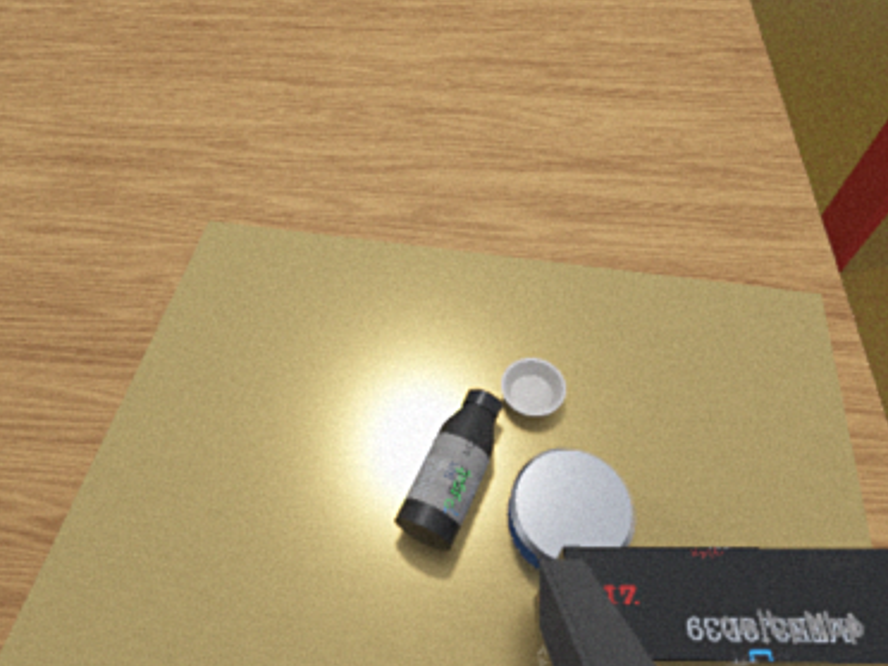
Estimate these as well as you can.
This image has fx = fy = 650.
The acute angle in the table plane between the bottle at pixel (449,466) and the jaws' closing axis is 64 degrees.
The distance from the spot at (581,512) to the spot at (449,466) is 0.09m.
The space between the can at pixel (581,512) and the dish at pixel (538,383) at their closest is 0.03m.
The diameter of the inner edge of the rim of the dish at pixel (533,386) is 0.05m.
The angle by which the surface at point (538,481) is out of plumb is 89 degrees.
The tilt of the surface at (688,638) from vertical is 90 degrees.
